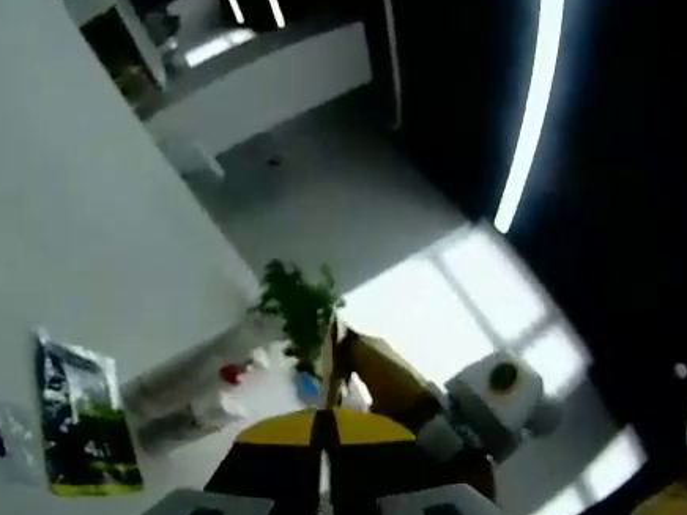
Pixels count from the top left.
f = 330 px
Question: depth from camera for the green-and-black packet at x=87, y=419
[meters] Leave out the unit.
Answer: 0.22

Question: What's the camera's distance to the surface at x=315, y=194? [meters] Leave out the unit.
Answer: 3.30

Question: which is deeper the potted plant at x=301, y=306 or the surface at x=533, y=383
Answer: potted plant at x=301, y=306

